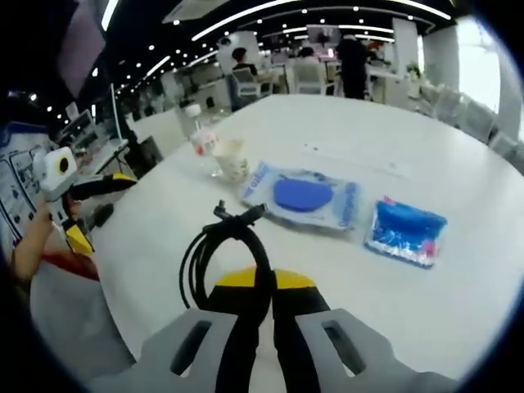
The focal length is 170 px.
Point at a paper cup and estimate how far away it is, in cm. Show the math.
Location: (228, 151)
Edge pixels: (218, 163), (246, 158)
Size in pixels = sqrt((246 - 218)**2 + (163 - 158)**2) = 28 px
Real size ~ 5.6 cm
Distance from the camera = focal length * real size / size in pixels = 170 * 5.6 / 28 = 34.0 cm
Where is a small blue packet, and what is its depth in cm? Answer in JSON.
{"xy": [404, 232], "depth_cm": 19.1}
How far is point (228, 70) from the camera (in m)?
2.777
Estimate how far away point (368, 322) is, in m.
0.135
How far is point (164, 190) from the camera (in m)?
0.421
